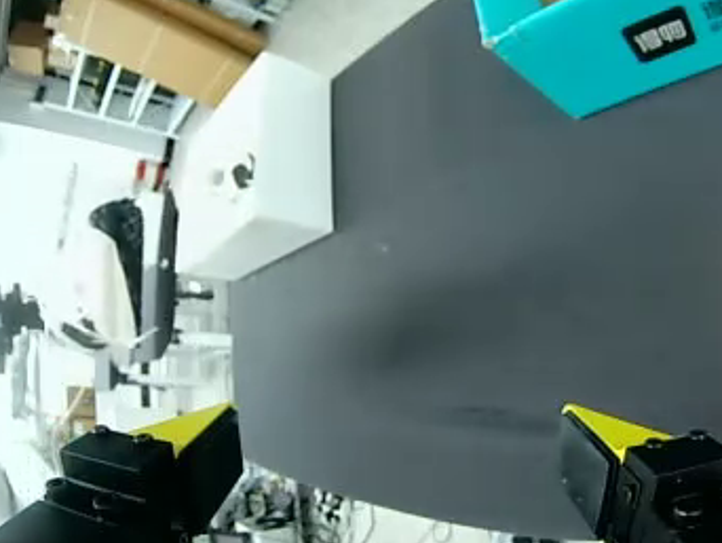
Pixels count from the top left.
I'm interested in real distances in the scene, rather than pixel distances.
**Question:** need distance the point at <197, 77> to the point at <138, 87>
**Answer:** 5.6 feet

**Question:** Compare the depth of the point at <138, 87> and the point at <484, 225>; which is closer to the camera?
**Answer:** the point at <484, 225>

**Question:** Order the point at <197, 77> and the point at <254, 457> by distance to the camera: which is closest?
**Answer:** the point at <254, 457>

